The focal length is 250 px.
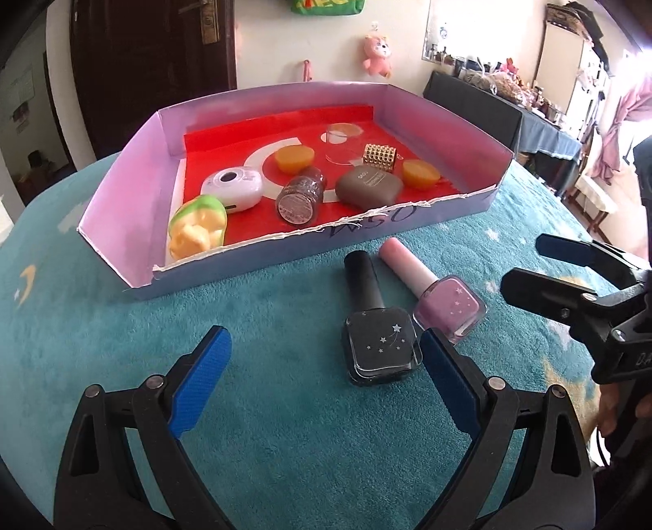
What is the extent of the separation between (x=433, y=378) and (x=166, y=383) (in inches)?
4.05

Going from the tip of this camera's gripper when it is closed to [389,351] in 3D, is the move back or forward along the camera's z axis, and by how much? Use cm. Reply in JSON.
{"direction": "back", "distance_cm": 2.6}

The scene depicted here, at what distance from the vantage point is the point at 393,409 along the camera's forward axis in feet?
0.337

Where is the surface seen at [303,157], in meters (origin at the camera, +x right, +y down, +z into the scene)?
(-0.018, -0.093, 0.215)

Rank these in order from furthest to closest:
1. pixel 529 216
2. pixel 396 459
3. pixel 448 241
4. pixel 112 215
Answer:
pixel 529 216
pixel 448 241
pixel 112 215
pixel 396 459

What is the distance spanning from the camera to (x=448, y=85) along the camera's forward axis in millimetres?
1008

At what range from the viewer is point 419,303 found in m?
0.128

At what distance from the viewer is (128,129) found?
72.6 cm

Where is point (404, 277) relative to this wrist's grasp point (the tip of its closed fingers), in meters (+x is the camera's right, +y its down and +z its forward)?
(0.048, -0.025, 0.013)

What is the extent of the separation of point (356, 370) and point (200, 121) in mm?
296

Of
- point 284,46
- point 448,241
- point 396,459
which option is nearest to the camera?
point 396,459

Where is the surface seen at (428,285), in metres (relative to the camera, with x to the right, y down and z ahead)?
(0.059, 0.014, 0.132)

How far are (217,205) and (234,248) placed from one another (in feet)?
0.129

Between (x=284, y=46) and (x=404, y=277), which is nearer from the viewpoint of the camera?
(x=404, y=277)

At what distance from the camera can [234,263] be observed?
0.129 m

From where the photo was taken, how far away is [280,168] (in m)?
0.217

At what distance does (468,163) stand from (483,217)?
0.198 feet

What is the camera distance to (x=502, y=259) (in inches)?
6.63

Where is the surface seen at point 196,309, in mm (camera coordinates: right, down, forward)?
(-75, 29, 132)

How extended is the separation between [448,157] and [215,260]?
0.254m

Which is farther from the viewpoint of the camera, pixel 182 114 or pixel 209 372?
pixel 182 114

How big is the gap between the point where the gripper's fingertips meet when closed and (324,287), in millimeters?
25

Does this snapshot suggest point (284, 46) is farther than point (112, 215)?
Yes

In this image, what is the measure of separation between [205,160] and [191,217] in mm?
156

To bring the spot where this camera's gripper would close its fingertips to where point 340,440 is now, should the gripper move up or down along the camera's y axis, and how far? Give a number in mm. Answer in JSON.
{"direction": "down", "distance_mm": 47}

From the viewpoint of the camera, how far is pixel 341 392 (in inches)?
4.27

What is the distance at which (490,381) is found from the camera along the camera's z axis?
64 mm
